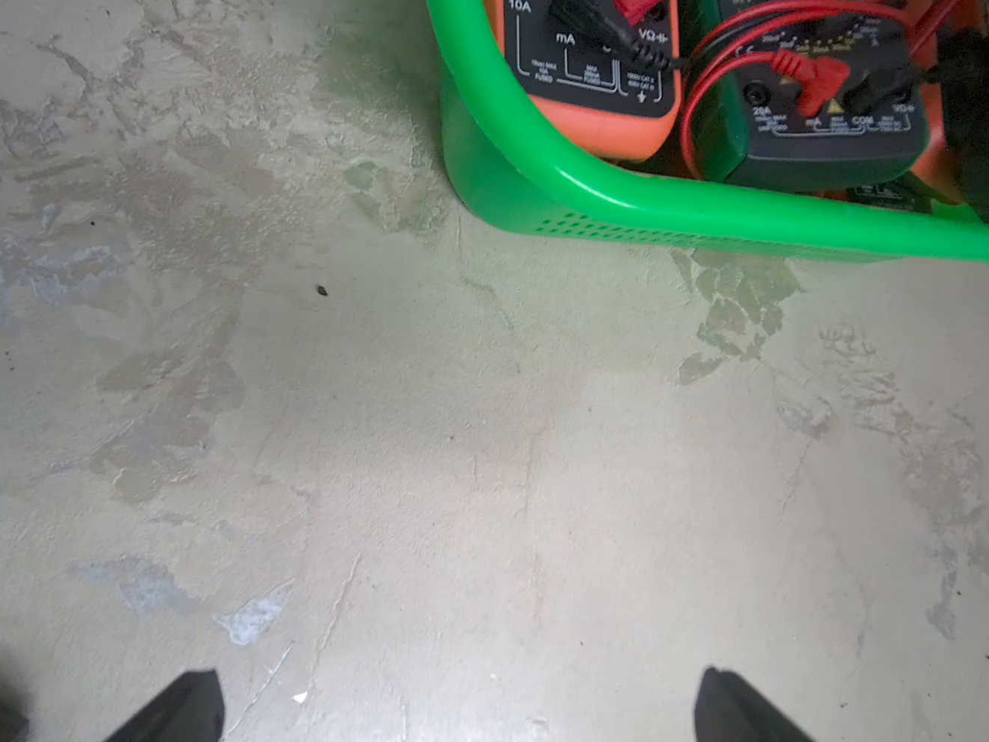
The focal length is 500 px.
> What planar nudge makes the fingers point straight at the basket located at (716,215), in centimetres? A rough figure will do.
8 cm to the right, 7 cm up
> Please report the left/right offset of the orange meter located at (611,106) from the gripper. (in centimetres) A rough figure will do.
5 cm to the right
> How far is the basket located at (716,215) from me, looking through this camera, in centimetres? A rough figure will do.
16 cm
